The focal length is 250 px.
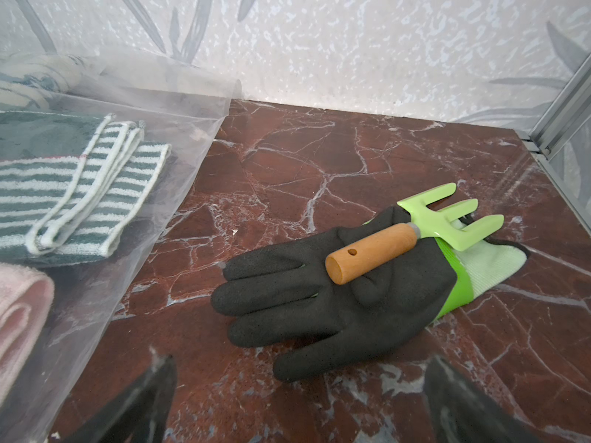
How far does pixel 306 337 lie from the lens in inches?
6.90

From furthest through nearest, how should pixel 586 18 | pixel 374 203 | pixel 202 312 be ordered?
pixel 586 18, pixel 374 203, pixel 202 312

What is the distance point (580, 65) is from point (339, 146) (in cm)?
34.7

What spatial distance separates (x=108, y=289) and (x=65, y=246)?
4.7cm

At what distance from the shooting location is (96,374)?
6.33 inches

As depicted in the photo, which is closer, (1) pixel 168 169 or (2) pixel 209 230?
(2) pixel 209 230

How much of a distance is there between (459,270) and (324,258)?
111mm

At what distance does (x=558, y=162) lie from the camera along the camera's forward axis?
37.0cm

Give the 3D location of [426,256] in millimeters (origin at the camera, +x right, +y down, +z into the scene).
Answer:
(111, 28, 209)

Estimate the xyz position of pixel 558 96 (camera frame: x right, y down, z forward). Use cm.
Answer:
(38.3, -16.9, 35.4)

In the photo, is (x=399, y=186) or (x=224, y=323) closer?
(x=224, y=323)

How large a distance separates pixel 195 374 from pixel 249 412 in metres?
0.042

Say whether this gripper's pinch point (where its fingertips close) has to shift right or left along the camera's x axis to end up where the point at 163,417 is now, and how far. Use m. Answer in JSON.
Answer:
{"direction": "left", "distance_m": 0.048}

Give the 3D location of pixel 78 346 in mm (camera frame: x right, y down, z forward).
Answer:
(-147, 79, 171)

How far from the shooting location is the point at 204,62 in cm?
40.1

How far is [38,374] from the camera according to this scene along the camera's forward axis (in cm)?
16.0

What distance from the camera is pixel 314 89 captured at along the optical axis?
40.3cm

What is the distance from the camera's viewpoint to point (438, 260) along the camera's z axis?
0.681 ft

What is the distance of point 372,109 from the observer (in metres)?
0.410

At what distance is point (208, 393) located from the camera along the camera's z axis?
0.511 feet

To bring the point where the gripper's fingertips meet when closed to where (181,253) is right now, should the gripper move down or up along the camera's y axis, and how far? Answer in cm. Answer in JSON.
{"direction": "up", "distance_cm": 2.5}

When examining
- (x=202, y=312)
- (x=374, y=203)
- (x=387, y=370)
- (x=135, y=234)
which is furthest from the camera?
(x=374, y=203)

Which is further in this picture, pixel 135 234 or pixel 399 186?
pixel 399 186

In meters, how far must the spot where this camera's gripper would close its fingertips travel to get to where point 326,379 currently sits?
0.082

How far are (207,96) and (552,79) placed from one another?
509mm

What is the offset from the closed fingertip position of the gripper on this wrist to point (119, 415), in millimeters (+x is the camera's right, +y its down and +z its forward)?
(-49, -3, -28)

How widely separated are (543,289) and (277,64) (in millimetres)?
409
